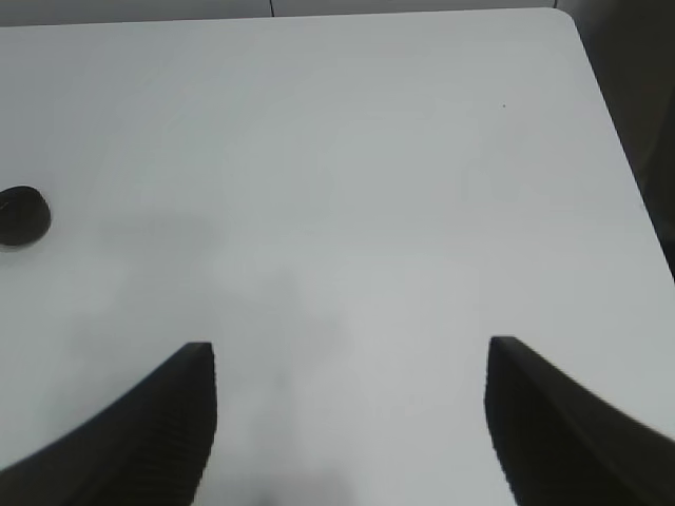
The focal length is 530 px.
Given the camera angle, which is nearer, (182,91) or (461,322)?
(461,322)

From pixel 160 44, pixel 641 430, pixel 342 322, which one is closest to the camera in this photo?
pixel 641 430

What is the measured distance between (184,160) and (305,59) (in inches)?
7.33

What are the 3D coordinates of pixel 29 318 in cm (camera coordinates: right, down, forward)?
(-23.4, 6.4, 40.4)

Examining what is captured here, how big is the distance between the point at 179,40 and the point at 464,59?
320 millimetres

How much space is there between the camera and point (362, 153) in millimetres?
505

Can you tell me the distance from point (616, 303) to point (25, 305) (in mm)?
457

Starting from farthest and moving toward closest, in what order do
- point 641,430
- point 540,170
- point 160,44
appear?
point 160,44
point 540,170
point 641,430

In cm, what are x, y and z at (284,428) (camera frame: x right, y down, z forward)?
(-3.6, 13.2, 36.0)

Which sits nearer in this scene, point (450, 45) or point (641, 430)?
point (641, 430)

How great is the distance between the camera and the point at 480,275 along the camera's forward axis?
0.43 metres

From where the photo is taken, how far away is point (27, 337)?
0.40 m

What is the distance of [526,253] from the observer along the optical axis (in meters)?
0.44

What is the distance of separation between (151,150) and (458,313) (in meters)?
0.32

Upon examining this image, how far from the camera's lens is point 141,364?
0.39 metres

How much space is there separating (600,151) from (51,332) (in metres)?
0.50

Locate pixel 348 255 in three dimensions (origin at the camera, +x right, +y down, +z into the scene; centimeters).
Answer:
(0.9, 1.7, 43.9)

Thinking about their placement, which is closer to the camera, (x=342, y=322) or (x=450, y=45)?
(x=342, y=322)

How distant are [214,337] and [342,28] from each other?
1.306 feet

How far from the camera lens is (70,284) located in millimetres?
422

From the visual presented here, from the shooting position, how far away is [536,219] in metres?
0.46

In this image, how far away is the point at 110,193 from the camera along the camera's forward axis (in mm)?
474

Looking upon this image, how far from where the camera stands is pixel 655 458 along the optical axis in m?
0.07
